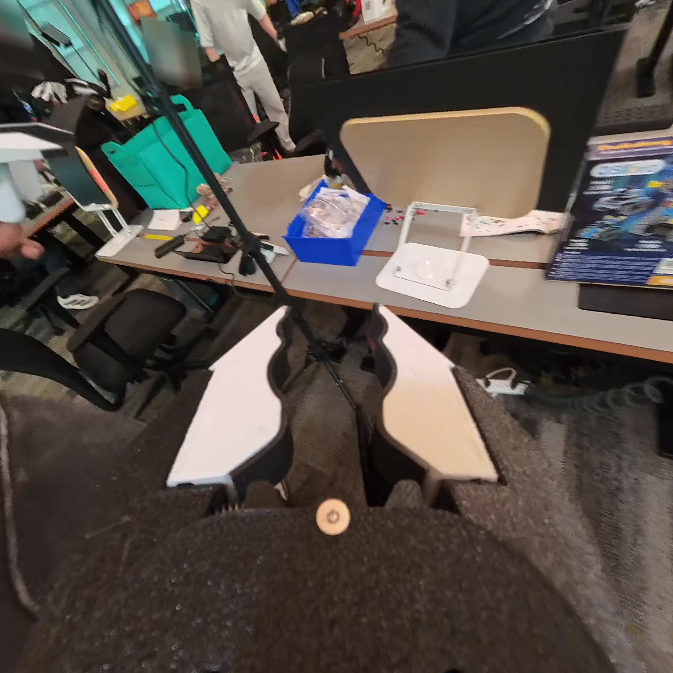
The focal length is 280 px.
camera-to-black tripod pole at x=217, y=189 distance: 58.8cm
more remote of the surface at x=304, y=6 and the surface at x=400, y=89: the surface at x=304, y=6
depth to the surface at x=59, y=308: 129.6cm
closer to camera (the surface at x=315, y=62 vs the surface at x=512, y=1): the surface at x=512, y=1
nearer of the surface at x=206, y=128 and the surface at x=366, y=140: the surface at x=366, y=140
